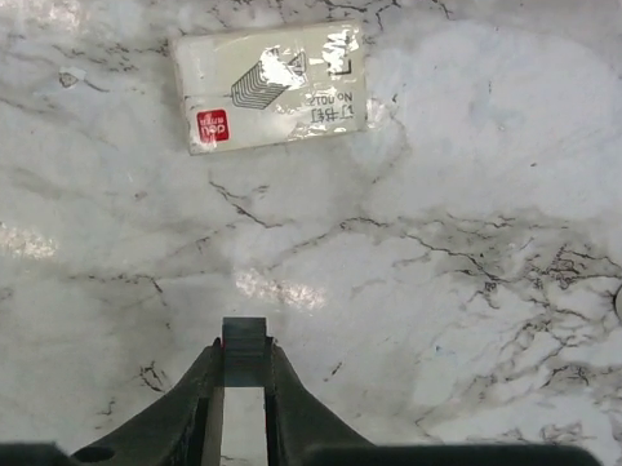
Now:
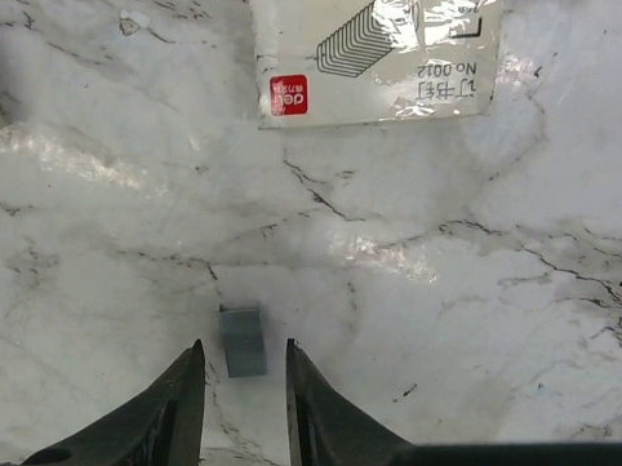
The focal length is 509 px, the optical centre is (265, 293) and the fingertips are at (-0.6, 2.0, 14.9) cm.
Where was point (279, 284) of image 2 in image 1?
[216, 289]
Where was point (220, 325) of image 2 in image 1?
[168, 333]
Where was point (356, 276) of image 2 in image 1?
[280, 274]
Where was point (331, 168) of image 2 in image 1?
[249, 184]
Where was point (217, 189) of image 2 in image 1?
[155, 211]
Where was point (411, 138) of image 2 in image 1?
[309, 154]
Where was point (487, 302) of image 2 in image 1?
[386, 283]
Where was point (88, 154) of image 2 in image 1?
[36, 191]
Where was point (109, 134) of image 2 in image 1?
[54, 172]
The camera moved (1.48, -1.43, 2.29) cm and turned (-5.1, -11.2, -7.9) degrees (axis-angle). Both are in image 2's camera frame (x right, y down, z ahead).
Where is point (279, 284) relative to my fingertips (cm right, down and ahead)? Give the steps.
Match in image 1: (216, 289)
Lens distortion: small
Corrected for the turn = (216, 289) rotated by (5.1, 11.2, 7.9) degrees = (320, 244)
Disparity in x = 320 − 279 = 41 px
Pixels from centre = 320 − 265 = 55 px
Depth = (focal length × move right − pixels from centre × move ahead) / disparity = (509 × 1.48 − 55 × 2.29) / 41 = (753.32 − 125.95) / 41 = 627.37 / 41 = 15.3 cm
Right of the camera = (x − centre x) × depth / focal length = (279 − 265) × 15.3 / 509 = 0.4 cm
Down from the camera = (y − centre y) × depth / focal length = (284 − 293) × 15.3 / 509 = -0.3 cm
Offset = (right, down, depth) − fingertips = (0.4, -0.3, 15.3) − (-0.6, 2.0, 14.9) = (1.0, -2.3, 0.4) cm
Would the fingertips close on that exact spot? no
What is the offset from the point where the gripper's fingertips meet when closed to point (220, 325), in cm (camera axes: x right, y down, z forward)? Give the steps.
Match in image 1: (168, 333)
Lens distortion: small
Corrected for the turn = (168, 333) rotated by (5.1, 11.2, 7.9) degrees = (267, 281)
Disparity in x = 267 − 220 = 47 px
Pixels from centre = 267 − 265 = 2 px
Depth = (focal length × move right − pixels from centre × move ahead) / disparity = (509 × 1.48 − 2 × 2.29) / 47 = (753.32 − 4.58) / 47 = 748.74 / 47 = 15.9 cm
Right of the camera = (x − centre x) × depth / focal length = (220 − 265) × 15.9 / 509 = -1.4 cm
Down from the camera = (y − centre y) × depth / focal length = (325 − 293) × 15.9 / 509 = 1.0 cm
Offset = (right, down, depth) − fingertips = (-1.4, 1.0, 15.9) − (-0.6, 2.0, 14.9) = (-0.8, -1.0, 1.0) cm
Would the fingertips close on that exact spot? maybe
